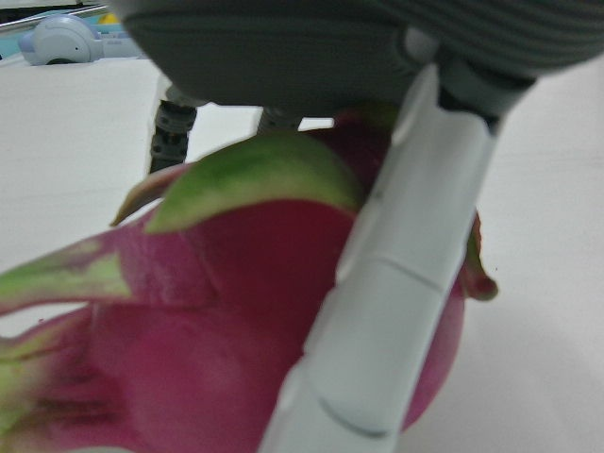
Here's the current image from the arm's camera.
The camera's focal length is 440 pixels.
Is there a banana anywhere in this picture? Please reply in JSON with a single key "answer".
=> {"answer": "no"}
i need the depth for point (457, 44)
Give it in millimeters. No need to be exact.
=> Depth: 66 millimetres.
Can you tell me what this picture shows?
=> A robotic hand with pale and dark fingers reaches over a pink dragon fruit with green-tipped scales on a white surface, with a pale blue object in the background.
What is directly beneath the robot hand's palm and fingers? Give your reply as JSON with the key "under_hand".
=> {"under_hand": "dragon fruit"}
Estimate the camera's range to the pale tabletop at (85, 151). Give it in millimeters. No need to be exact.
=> Its depth is about 382 millimetres.
